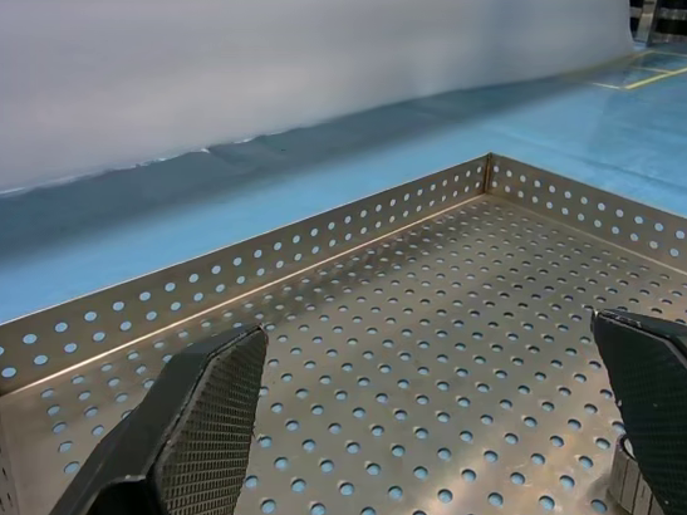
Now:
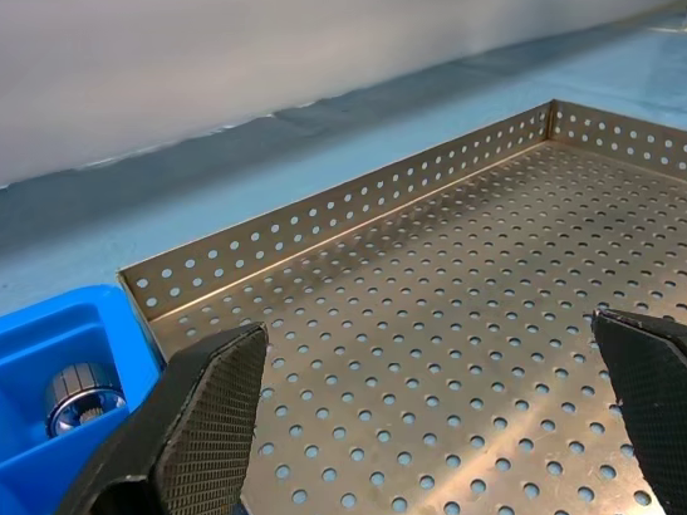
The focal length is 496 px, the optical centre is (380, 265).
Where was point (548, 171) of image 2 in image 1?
[486, 225]
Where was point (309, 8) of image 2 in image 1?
[251, 42]
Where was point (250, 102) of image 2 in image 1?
[183, 135]
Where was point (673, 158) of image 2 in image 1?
[607, 222]
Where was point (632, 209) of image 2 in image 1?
[563, 274]
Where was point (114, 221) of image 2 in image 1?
[4, 263]
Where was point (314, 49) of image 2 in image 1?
[255, 84]
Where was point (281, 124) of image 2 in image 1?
[214, 161]
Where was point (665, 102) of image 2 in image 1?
[604, 159]
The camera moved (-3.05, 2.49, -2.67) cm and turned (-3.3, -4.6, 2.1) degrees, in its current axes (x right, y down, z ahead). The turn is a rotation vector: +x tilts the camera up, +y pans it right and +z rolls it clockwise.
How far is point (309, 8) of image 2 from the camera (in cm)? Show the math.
Match in image 1: (251, 42)
Lens distortion: small
Without the rotation = (251, 42) rotated by (3.3, 4.6, -2.1) degrees = (281, 15)
Parallax in x = 281 − 309 = -28 px
Pixels from centre = 281 − 380 = -99 px
Depth = (focal length × move right − pixels from centre × move ahead) / parallax = (496 × (-3.05) − (-99) × (-2.67)) / (-28) = (-1512.8 − 264.33) / (-28) = -1777.13 / (-28) = 63.5 cm
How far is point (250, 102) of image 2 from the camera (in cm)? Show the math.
Match in image 1: (183, 135)
Lens distortion: small
Without the rotation = (183, 135) rotated by (3.3, 4.6, -2.1) degrees = (220, 115)
Parallax in x = 220 − 250 = -30 px
Pixels from centre = 220 − 380 = -160 px
Depth = (focal length × move right − pixels from centre × move ahead) / parallax = (496 × (-3.05) − (-160) × (-2.67)) / (-30) = (-1512.8 − 427.2) / (-30) = -1940 / (-30) = 64.7 cm
